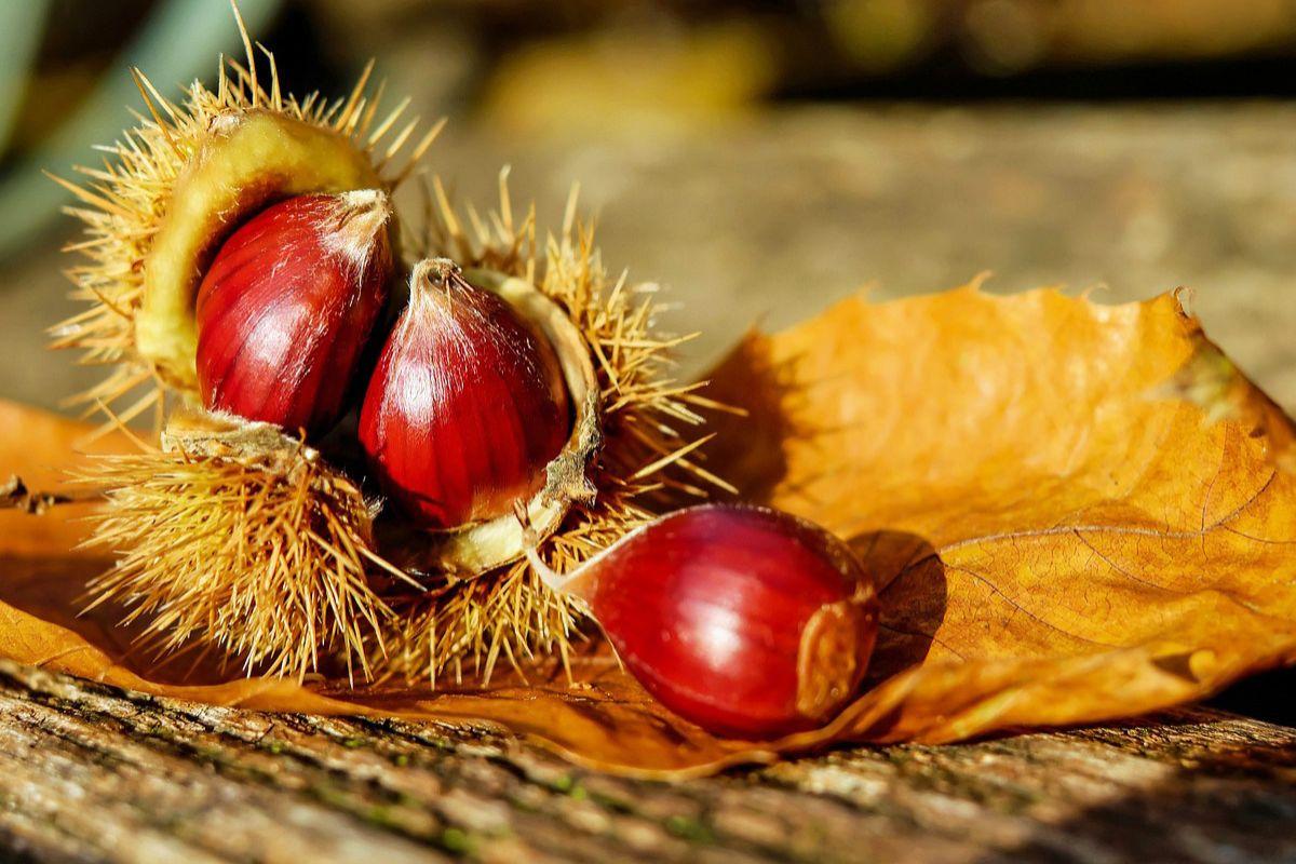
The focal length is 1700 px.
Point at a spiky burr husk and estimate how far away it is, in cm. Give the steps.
Position in the image: (617, 473)
Endpoints: (488, 679), (575, 189)
Span in pixels = √((575 - 488)² + (679 - 189)²) = 498 px
Actual span ≈ 5.2 cm
Distance = focal length · actual span / span in pixels = 1700 · 5.2 / 498 = 17.8 cm
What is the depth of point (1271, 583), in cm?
15.1
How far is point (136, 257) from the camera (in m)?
0.173
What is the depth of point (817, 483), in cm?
19.0
